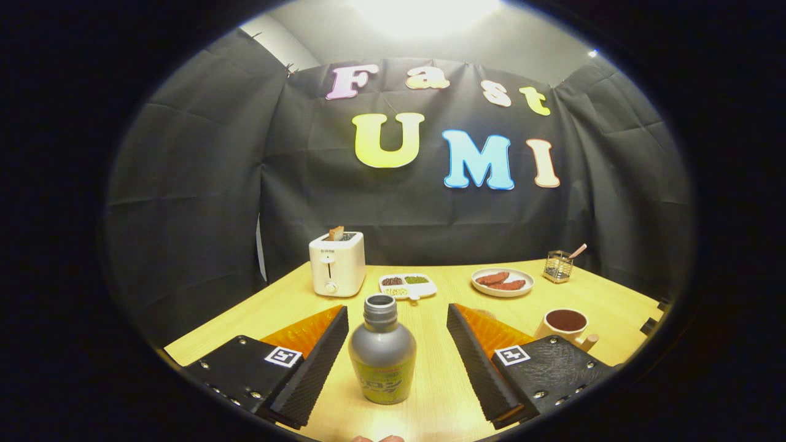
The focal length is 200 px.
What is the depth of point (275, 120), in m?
0.716
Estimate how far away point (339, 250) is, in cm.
42.5
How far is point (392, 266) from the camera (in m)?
0.709
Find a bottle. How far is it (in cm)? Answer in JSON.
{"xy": [383, 347], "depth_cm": 12.2}
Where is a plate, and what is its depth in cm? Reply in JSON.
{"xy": [405, 290], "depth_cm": 48.2}
